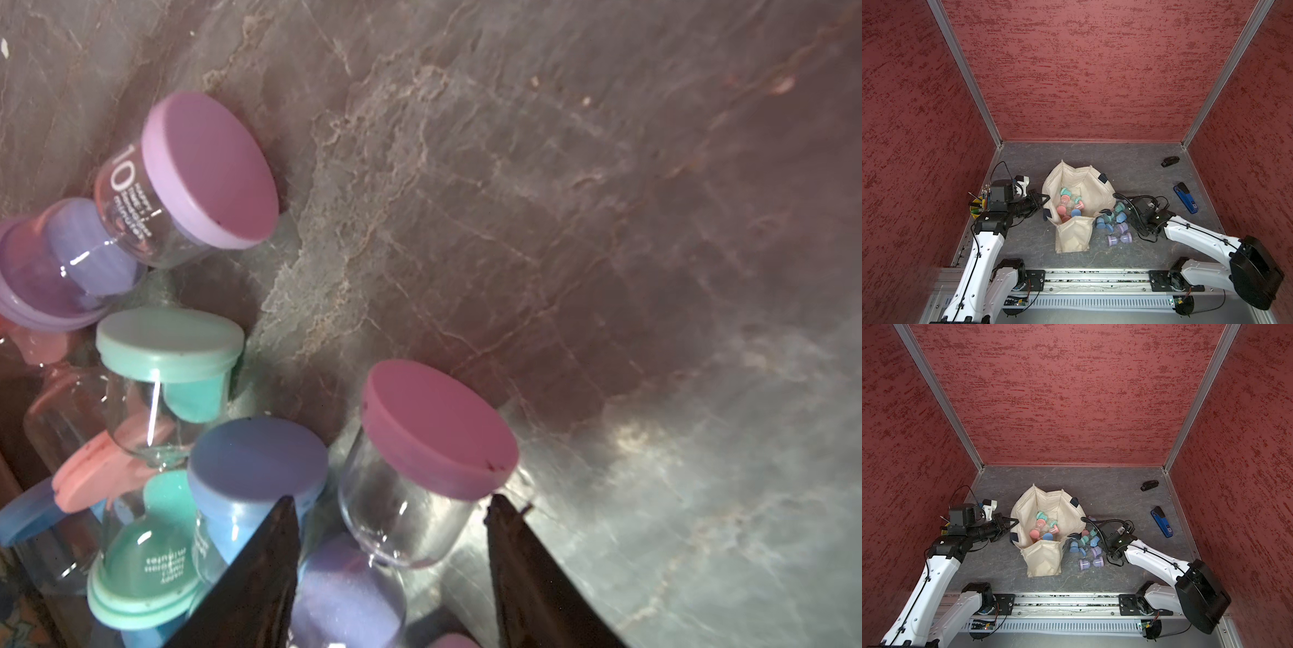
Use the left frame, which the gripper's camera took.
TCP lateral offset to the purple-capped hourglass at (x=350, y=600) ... Left by 1.1cm
